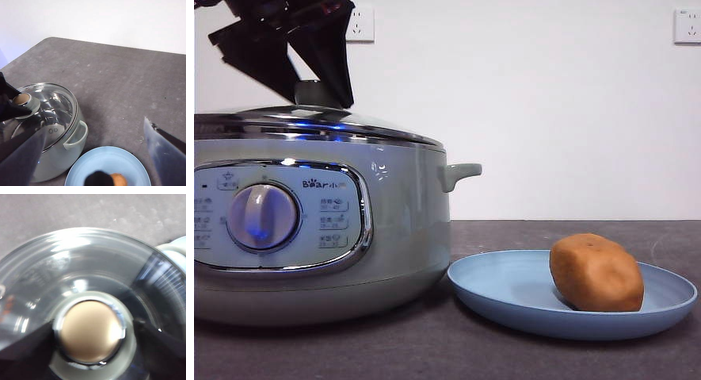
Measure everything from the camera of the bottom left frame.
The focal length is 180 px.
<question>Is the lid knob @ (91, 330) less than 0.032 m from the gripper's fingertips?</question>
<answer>yep</answer>
